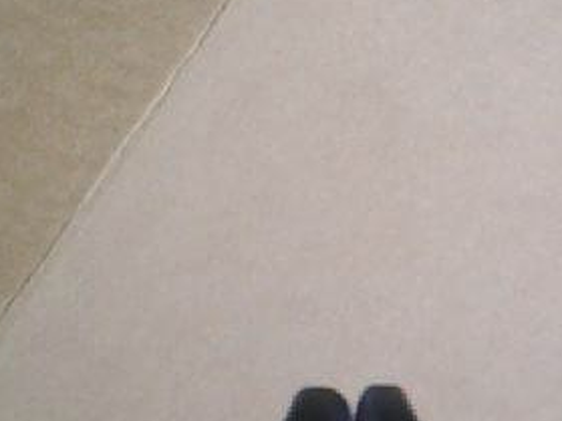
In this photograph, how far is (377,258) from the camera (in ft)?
1.099

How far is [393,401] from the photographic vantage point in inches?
4.43

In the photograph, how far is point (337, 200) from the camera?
0.343 metres

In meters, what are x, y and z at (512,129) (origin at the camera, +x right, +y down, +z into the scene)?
(0.084, -0.029, 0.357)

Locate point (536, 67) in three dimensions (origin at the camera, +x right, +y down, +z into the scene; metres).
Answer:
(0.096, -0.054, 0.368)

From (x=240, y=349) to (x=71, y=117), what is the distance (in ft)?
0.335

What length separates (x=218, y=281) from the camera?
329mm

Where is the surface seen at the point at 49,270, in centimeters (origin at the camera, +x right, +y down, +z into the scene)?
(-7.5, 2.0, 32.8)

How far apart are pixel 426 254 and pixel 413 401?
2.00 inches

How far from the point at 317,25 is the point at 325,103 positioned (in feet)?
0.110

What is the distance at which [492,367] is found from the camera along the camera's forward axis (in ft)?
1.056

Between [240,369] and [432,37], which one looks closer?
[240,369]

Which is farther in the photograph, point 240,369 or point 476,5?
point 476,5

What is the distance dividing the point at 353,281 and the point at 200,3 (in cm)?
12.2

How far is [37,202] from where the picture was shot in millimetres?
338

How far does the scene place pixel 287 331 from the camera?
0.323 meters

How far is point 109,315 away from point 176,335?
0.022m

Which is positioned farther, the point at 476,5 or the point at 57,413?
the point at 476,5

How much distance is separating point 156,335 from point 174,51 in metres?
0.106

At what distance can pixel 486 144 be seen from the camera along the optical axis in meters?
0.355

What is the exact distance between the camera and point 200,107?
0.354 m
